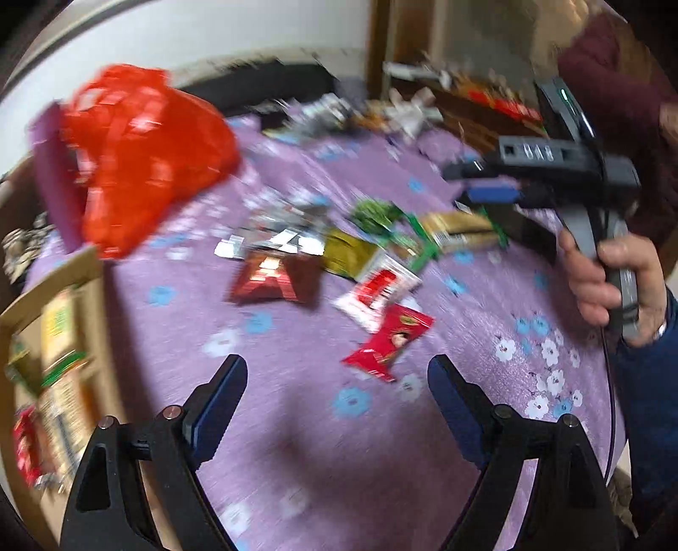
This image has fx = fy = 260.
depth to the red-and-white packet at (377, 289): 19.2 cm.
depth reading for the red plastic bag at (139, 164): 20.4 cm.
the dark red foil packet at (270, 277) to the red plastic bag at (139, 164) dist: 21.7 cm.
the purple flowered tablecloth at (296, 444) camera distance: 13.4 cm.
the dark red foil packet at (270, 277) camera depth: 18.4 cm.
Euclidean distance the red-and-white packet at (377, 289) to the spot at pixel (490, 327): 10.4 cm.
